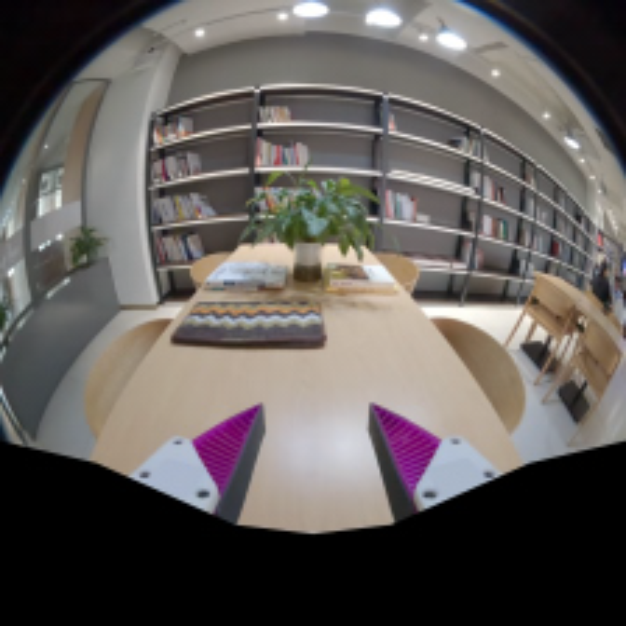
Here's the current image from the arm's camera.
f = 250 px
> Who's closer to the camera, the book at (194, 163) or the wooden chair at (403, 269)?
The wooden chair.
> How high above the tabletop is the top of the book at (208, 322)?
Approximately 2.0 cm.
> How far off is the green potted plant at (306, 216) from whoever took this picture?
Approximately 58.2 cm.
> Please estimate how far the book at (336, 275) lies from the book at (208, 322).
Approximately 40.8 cm.
